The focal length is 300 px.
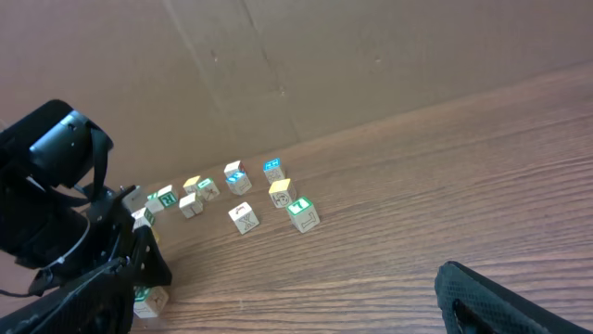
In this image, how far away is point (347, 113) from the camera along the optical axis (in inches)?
23.81

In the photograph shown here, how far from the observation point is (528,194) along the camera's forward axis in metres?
0.311

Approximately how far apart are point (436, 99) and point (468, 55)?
0.088m

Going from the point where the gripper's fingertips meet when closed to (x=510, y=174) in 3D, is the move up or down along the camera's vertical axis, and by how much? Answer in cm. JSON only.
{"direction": "up", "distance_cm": 2.4}

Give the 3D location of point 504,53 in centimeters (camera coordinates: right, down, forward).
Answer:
(35.6, -19.0, 50.3)

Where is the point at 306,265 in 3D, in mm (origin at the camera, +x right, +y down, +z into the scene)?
(14, 114, 344)

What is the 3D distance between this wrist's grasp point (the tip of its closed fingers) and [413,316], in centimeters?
20.6

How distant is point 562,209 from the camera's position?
0.282m

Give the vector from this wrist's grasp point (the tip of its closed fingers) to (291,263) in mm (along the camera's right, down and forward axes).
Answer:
(-3, 80, 261)

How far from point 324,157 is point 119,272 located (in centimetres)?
47.8

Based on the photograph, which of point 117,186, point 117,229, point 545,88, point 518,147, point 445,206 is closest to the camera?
point 117,229

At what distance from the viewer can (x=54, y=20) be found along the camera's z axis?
612 millimetres

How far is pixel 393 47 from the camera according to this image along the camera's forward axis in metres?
0.529

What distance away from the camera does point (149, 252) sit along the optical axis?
1.124ft

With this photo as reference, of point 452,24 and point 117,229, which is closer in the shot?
point 117,229

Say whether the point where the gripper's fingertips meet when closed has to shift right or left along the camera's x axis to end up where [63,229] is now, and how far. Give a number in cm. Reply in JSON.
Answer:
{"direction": "left", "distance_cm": 21.2}

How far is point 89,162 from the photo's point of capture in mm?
284

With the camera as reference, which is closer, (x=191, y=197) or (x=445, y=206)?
(x=445, y=206)

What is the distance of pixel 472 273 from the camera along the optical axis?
0.082 m

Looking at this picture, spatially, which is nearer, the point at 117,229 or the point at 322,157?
the point at 117,229

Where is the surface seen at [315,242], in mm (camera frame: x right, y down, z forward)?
(27, 94, 369)

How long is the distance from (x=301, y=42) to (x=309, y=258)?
39.0 cm

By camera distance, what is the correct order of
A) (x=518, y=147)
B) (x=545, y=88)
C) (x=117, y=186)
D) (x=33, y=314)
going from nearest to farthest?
1. (x=33, y=314)
2. (x=518, y=147)
3. (x=545, y=88)
4. (x=117, y=186)

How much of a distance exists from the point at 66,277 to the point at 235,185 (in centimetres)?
28.9

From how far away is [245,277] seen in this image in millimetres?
363

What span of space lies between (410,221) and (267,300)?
18.2 centimetres

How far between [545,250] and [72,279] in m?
0.433
